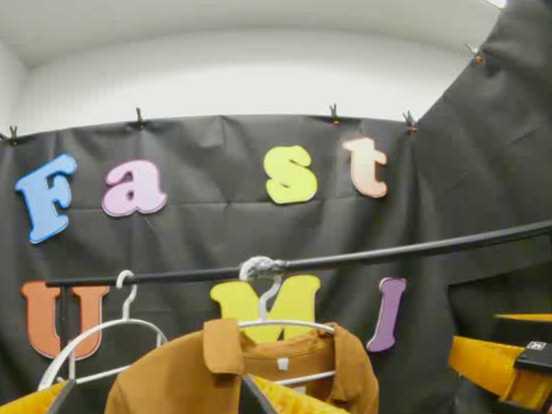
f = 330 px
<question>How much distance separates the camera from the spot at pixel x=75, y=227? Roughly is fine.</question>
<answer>87 centimeters.</answer>
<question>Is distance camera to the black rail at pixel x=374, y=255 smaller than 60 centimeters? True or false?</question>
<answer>True.</answer>
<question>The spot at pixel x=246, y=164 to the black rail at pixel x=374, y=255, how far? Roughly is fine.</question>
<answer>78 centimeters.</answer>
